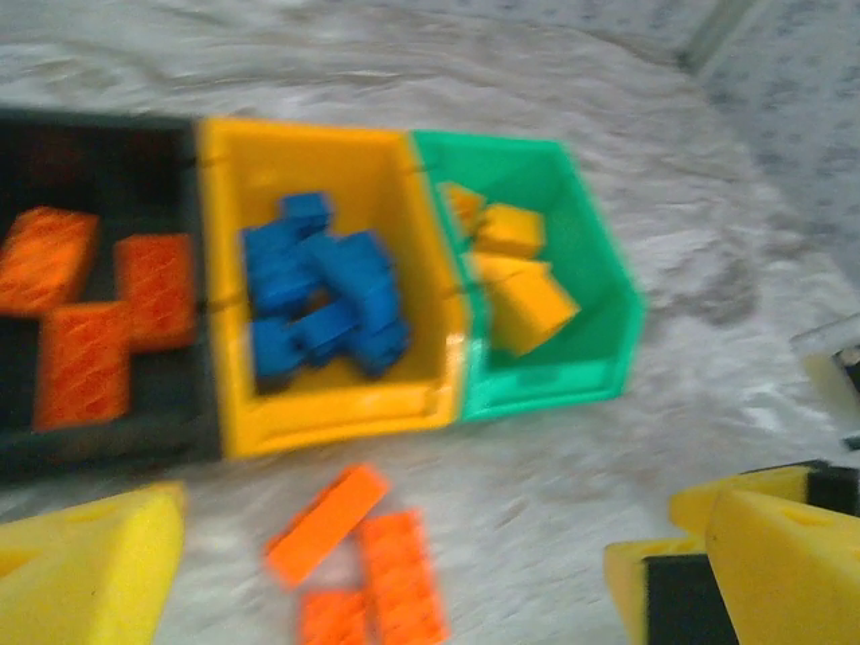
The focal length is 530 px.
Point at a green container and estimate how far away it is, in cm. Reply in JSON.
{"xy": [583, 366], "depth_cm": 32.7}
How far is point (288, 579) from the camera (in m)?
0.23
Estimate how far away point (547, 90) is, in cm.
55.8
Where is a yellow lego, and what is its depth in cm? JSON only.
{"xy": [512, 231], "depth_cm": 38.3}
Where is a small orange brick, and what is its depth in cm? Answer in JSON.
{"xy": [153, 262], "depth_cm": 29.9}
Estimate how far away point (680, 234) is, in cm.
50.0
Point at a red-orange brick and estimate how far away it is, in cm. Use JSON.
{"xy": [49, 247], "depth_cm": 28.5}
